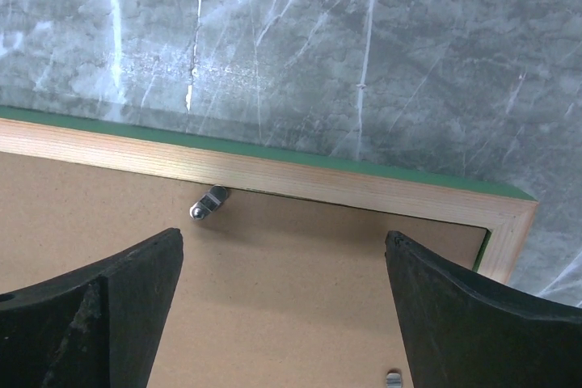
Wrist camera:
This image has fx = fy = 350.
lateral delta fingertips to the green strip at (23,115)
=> 11.9cm left
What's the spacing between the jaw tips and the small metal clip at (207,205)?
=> approx. 3.8cm
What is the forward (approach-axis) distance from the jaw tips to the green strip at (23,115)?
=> approx. 4.7cm
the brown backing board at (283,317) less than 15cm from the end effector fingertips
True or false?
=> true
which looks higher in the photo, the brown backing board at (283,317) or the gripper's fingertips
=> the gripper's fingertips
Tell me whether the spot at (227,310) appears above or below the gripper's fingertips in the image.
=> below
